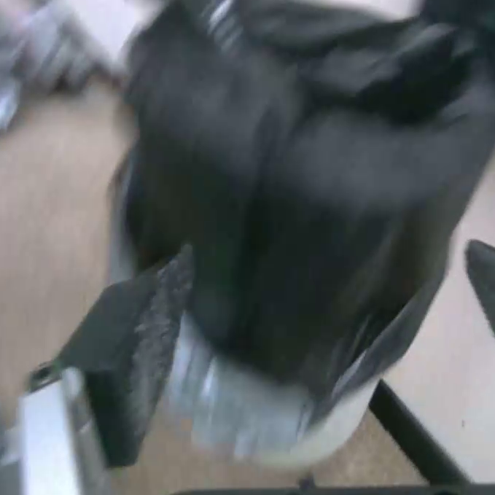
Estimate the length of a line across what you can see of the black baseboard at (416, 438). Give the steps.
Real span ≈ 4.8 cm
Edge pixels: (403, 450), (426, 430)
Span in the image = √((426 - 403)² + (450 - 430)²) = 30 px
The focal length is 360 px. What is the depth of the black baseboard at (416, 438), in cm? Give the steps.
Distance from the camera = focal length · real span / span in the image = 360 · 4.8 / 30 = 57.6 cm
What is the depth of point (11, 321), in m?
0.52
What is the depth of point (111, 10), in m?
1.01
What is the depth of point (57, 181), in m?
0.76
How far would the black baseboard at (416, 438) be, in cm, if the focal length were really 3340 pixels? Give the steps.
Distance from the camera = focal length · real span / span in the image = 3340 · 4.8 / 30 = 534.4 cm
